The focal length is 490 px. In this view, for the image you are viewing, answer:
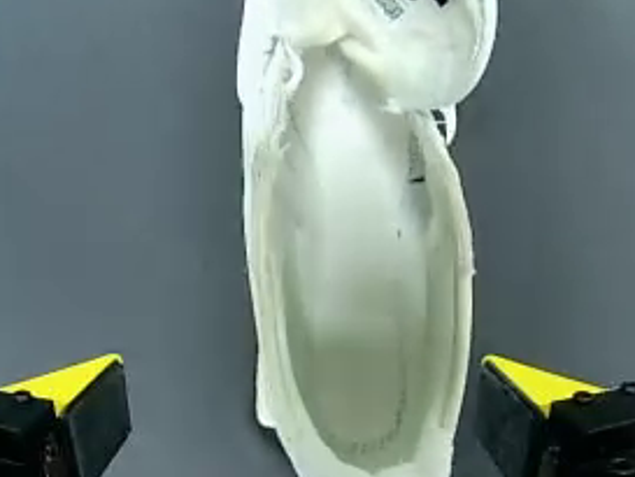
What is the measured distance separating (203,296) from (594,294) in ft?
0.704

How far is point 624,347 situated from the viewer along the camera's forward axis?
0.244m

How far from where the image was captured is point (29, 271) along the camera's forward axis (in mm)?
248

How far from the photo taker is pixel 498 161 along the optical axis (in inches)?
10.02

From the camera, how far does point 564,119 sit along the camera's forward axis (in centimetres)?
25.7

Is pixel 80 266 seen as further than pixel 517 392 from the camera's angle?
Yes

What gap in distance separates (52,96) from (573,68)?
321 millimetres

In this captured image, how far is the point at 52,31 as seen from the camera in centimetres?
26.3

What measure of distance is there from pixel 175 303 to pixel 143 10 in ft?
0.580

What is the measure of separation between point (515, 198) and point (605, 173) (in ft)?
0.213

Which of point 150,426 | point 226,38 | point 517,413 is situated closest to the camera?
point 517,413

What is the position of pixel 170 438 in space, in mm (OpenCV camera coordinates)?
(-76, 108, 239)

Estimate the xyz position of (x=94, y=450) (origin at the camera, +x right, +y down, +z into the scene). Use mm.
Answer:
(-43, 43, 83)

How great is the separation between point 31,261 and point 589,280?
31.7 cm

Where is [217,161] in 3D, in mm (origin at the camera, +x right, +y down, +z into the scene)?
(-53, -40, 255)

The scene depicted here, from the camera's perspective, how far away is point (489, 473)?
0.237 meters

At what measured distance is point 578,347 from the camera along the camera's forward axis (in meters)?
0.244

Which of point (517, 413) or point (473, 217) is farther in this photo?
point (473, 217)

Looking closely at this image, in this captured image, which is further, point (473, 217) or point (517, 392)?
point (473, 217)

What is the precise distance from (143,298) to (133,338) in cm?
2.2

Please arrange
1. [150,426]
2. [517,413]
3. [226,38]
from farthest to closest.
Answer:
[226,38]
[150,426]
[517,413]

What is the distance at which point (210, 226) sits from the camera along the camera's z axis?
0.251 meters

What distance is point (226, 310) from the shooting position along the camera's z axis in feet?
0.809
